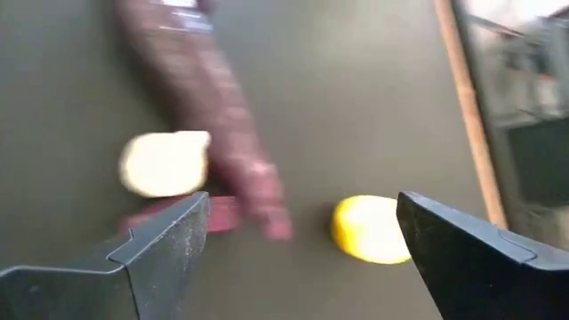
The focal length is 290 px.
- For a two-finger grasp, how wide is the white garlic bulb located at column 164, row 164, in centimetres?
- ~3.4 cm
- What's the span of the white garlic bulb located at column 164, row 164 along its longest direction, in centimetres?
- ~4.8 cm
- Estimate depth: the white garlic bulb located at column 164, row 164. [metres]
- ~0.147 m
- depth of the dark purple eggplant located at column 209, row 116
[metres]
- ~0.154 m
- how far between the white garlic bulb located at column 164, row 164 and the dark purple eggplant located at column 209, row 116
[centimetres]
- ~3.4 cm
